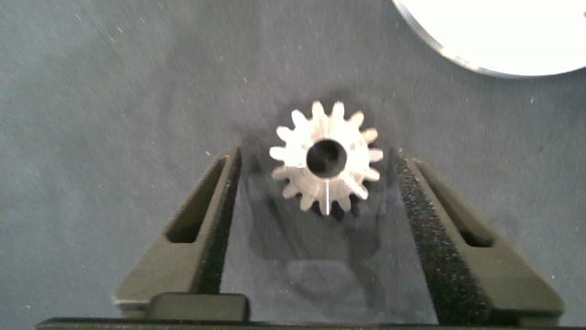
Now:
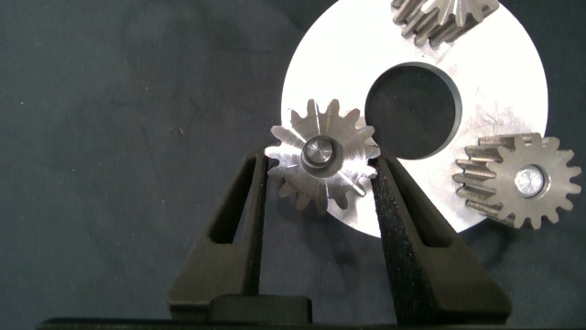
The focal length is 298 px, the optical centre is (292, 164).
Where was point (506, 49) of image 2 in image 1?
out of view
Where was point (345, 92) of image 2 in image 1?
out of view
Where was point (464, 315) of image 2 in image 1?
on the gripper
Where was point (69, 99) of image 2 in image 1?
out of view
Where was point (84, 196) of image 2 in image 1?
out of view
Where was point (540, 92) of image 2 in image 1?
out of view
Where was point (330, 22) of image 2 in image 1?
out of view
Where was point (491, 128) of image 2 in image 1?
out of view
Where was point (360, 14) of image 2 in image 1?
out of view
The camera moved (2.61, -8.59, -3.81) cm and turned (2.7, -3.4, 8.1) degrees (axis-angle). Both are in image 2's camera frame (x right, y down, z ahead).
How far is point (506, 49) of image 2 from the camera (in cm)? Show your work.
Same point in image 1: out of view, so can't triangulate
Depth ≈ 15.7 cm
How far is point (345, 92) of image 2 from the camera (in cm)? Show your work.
Same point in image 1: out of view, so can't triangulate
Depth ≈ 16.1 cm
